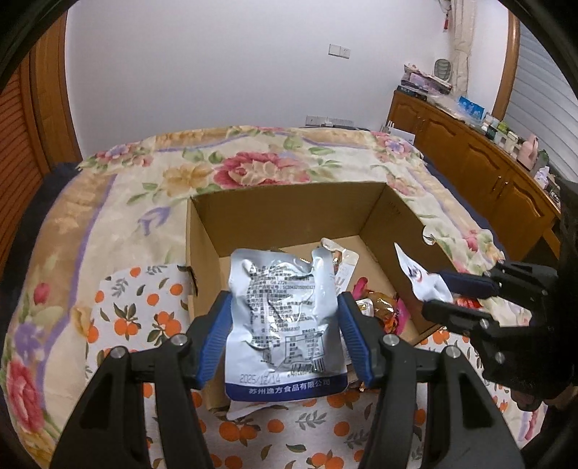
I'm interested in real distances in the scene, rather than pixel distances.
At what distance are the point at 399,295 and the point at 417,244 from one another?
98 mm

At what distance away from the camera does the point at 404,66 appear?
4.126 ft

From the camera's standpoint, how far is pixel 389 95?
147.6 centimetres

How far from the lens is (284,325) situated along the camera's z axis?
0.106 m

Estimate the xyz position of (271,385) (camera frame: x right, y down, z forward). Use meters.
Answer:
(-0.008, 0.077, 0.098)

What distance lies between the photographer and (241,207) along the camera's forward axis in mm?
291

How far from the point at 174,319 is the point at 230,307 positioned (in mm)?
219

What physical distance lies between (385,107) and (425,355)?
6.884 feet

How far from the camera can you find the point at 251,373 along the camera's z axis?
9.8 cm

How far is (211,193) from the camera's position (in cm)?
26.1

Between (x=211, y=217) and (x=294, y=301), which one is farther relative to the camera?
(x=211, y=217)

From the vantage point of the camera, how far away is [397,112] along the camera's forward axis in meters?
1.518

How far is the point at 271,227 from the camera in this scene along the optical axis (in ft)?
1.104

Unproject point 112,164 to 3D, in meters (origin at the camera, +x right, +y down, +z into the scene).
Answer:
(-0.562, -0.243, 0.523)

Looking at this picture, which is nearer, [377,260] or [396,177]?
[377,260]

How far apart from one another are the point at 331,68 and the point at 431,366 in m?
1.793

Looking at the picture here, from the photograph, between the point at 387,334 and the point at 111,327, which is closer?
the point at 387,334
